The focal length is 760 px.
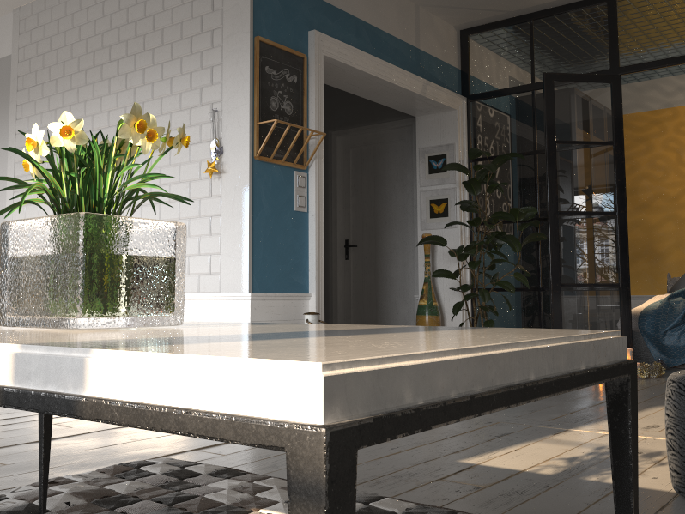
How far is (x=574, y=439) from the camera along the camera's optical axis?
10.1 ft

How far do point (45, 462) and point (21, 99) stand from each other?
4.89 metres

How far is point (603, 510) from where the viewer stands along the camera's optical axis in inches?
80.9

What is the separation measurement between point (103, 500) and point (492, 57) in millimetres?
5613

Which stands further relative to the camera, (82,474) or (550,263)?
(550,263)

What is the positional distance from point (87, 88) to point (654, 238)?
610 cm

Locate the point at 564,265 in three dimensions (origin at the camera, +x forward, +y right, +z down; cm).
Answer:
(587, 169, 6)

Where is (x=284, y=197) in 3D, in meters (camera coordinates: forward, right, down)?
(4.79, -0.37, -0.38)

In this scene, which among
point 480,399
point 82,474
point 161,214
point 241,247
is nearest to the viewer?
point 480,399

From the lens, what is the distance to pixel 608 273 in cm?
593

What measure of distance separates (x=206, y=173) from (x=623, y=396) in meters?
3.93

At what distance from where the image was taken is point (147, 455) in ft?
8.91

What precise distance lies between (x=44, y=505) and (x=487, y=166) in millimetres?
4626

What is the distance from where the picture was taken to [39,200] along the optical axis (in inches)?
50.0

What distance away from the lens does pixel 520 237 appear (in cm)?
613

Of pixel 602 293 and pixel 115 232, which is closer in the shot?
pixel 115 232

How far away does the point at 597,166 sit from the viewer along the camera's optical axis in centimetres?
597

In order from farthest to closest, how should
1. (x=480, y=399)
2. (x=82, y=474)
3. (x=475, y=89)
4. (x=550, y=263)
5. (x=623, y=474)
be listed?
(x=475, y=89), (x=550, y=263), (x=82, y=474), (x=623, y=474), (x=480, y=399)

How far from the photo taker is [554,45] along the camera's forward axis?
251 inches

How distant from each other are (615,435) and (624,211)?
5.24 m

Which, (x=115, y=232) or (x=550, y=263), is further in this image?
(x=550, y=263)

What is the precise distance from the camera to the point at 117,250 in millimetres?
1145

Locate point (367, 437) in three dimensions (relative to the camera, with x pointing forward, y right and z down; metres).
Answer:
(0.55, 0.02, 0.13)
